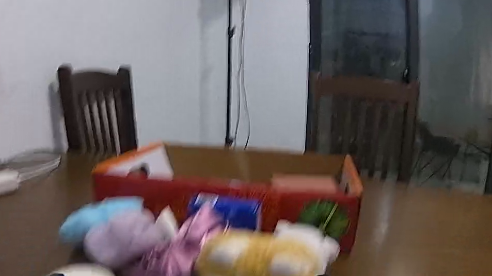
In photo terms, if a rope tied to the pale lilac plush seen at [114, 243] is pulled rightwards, does the pale lilac plush seen at [114, 243] move toward the centre or away from the centre?
Answer: Toward the centre
After a pan to centre the light blue plush seen at [68, 229] that stops halfway, on which side of centre does the light blue plush seen at [68, 229] remain, right or left?
Answer: Left
